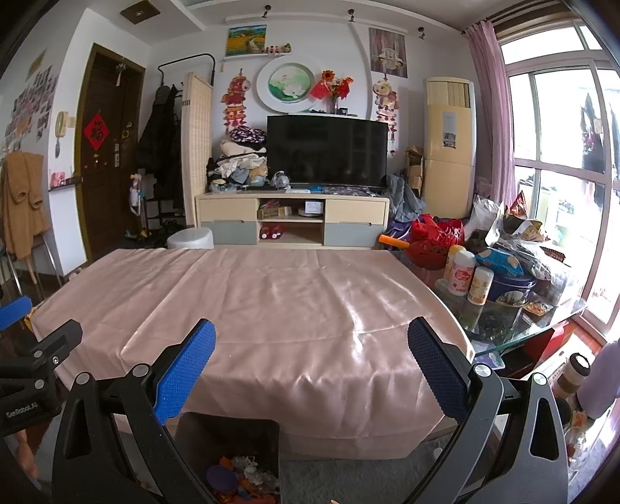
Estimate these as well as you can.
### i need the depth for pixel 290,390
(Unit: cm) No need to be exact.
29

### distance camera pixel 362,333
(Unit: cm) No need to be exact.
39

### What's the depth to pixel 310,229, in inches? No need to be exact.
80

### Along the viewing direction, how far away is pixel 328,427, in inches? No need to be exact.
13

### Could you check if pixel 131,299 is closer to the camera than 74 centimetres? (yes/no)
yes

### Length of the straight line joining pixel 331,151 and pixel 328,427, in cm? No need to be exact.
204

